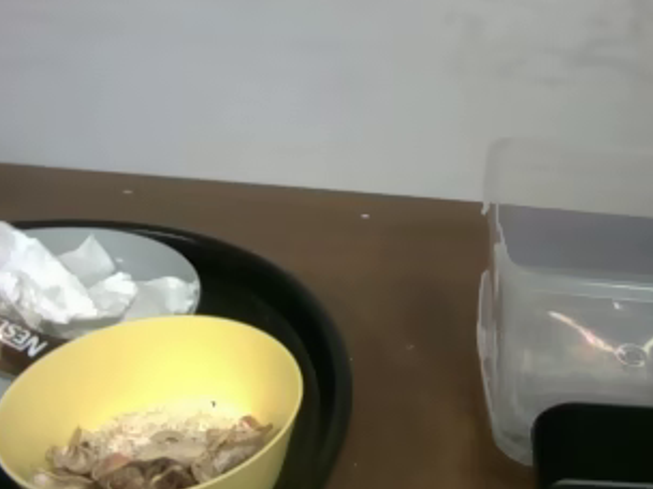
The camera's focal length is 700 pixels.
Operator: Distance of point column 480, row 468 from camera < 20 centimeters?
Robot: no
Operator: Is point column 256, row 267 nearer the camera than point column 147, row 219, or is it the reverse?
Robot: point column 256, row 267
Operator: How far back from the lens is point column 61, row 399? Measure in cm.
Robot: approx. 32.6 centimeters
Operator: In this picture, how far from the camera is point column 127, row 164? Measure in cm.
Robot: approx. 65.9 centimeters
